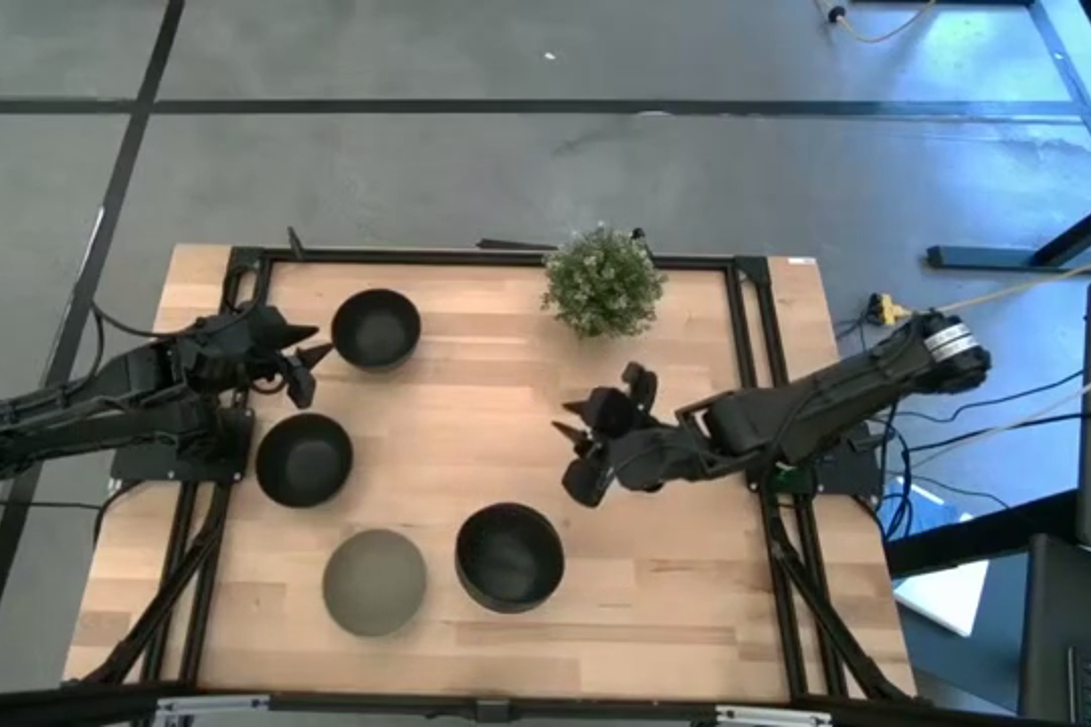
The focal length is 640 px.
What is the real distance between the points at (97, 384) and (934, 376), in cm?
94.2
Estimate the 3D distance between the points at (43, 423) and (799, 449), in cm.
98.6
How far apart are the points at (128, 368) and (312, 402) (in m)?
0.23
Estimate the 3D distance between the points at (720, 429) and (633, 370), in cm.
15.1
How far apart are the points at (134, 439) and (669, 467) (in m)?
0.71
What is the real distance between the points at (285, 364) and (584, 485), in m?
0.44
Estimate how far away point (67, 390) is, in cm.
77.6
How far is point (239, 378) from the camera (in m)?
0.85
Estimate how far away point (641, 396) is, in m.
0.81
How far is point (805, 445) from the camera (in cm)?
88.9
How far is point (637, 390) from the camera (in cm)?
80.1
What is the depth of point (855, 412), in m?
0.82
